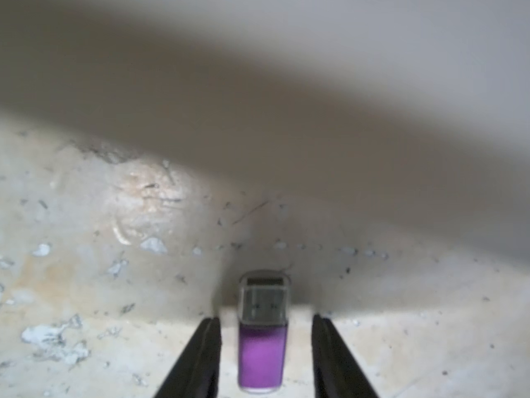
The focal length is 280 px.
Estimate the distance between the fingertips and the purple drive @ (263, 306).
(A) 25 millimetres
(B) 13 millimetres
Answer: (B)
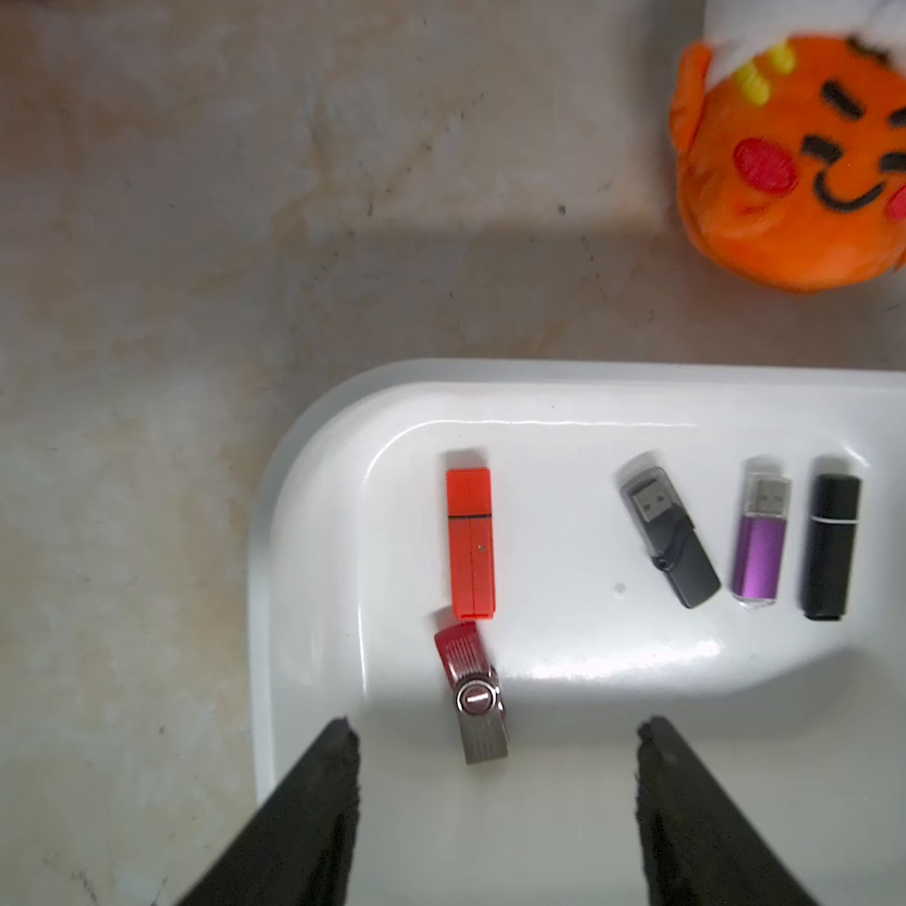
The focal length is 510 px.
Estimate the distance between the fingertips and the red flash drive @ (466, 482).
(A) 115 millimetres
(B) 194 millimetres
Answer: (A)
